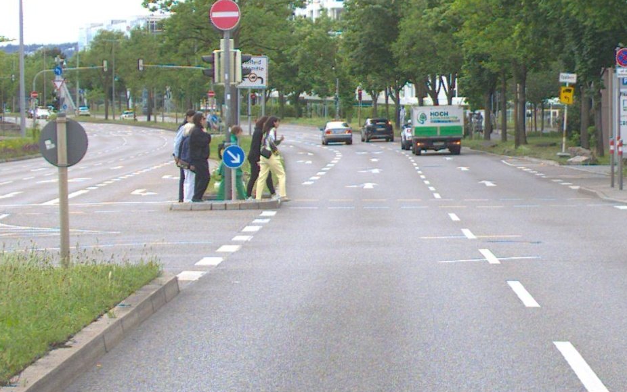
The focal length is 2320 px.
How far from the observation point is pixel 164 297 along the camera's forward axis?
18.0m

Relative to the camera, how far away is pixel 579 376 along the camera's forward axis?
14068mm

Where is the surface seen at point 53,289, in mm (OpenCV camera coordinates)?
(-1879, 671, 16903)

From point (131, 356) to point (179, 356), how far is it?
1.03ft

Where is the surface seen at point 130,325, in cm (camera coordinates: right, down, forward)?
(-121, 86, 1549)

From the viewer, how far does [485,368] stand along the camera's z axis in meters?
14.4

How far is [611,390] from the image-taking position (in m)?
13.3

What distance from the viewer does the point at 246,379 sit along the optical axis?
13946mm

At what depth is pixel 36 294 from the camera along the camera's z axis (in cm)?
1533

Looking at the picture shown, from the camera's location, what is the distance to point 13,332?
14.0 meters

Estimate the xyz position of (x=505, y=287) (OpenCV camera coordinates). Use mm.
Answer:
(1775, 840, 21436)

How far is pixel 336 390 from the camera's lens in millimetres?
13170

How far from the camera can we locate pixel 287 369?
14.3 meters
